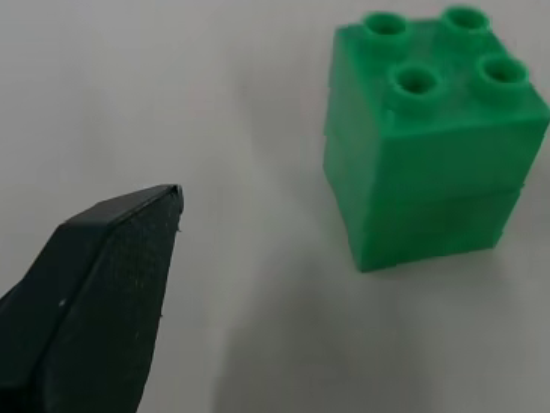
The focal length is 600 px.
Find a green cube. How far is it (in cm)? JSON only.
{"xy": [433, 137], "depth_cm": 10.4}
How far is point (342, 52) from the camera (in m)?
0.121
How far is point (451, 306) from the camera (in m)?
0.123
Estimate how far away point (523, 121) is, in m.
0.105
